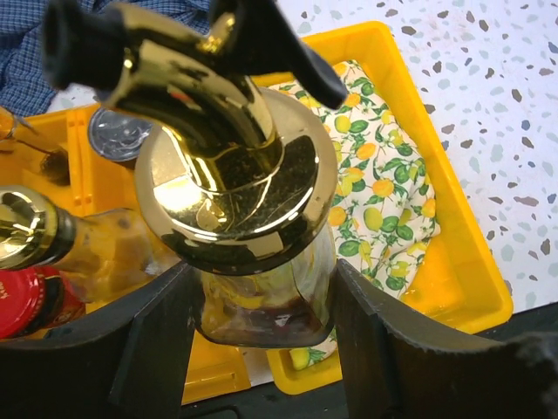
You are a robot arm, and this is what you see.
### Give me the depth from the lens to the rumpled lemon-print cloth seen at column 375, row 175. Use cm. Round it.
37 centimetres

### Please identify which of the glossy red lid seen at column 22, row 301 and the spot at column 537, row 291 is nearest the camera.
The glossy red lid seen at column 22, row 301

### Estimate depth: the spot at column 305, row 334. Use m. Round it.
0.13 metres

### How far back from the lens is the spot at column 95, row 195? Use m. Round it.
0.34 metres

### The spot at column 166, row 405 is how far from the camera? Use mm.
105 millimetres

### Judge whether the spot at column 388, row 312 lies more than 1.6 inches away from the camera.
Yes

